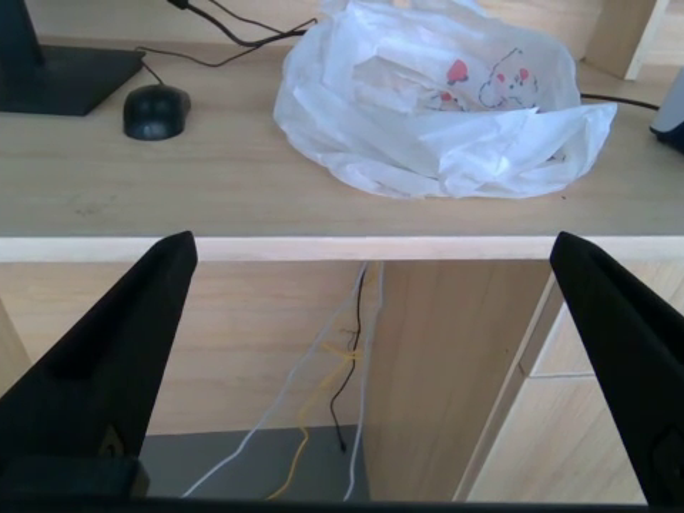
Prompt: Estimate the distance between the camera and the bag at pixel column 438, row 93. A rough figure will do.
Response: 52 centimeters

Prompt: What is the distance between the camera and point column 446, row 386? A rough figure will do.
Response: 58 centimeters

Prompt: What's the distance from my viewpoint to point column 240, row 146? A rough figure will do.
Response: 40 centimeters

Prompt: What distance is point column 500, row 104 from the camera at? A rough figure will do.
Response: 48 centimeters

Prompt: Distance from camera to point column 612, row 193 minus distance to point column 131, row 314: what is it? A rough figure will do.
Response: 28 centimeters

Prompt: Depth order question: does point column 663, row 46 come after point column 258, row 351 going away from the camera?
Response: no

Prompt: Determine the distance from the bag at pixel column 438, row 93 to point column 258, row 351. A rough figure will do.
Response: 69 centimeters

Prompt: Judging from the image, how far is point column 663, row 46 from point column 500, row 104? A rough figure will do.
Response: 50 centimeters

